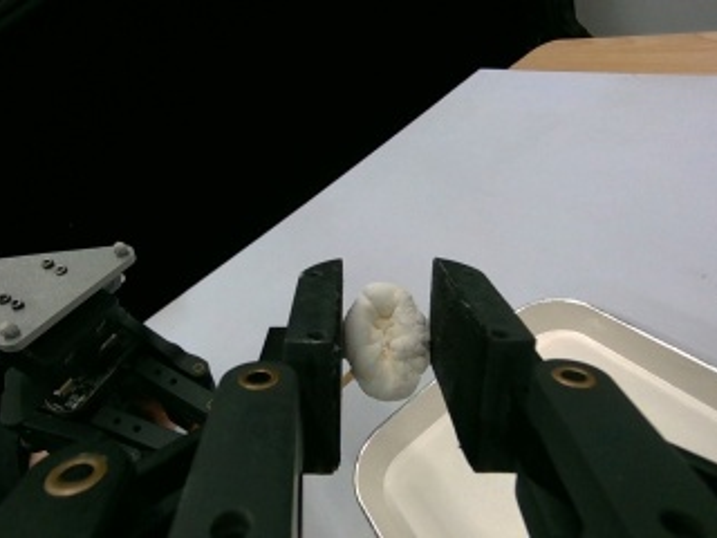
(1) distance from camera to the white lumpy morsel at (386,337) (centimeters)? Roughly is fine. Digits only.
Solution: 9
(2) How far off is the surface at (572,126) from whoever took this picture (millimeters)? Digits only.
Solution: 405
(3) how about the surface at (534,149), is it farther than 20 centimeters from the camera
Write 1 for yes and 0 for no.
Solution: 1
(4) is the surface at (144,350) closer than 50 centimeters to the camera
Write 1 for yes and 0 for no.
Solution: 1
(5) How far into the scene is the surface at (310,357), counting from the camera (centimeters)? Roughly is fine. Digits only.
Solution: 7
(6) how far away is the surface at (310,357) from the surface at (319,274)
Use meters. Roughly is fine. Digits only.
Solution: 0.03
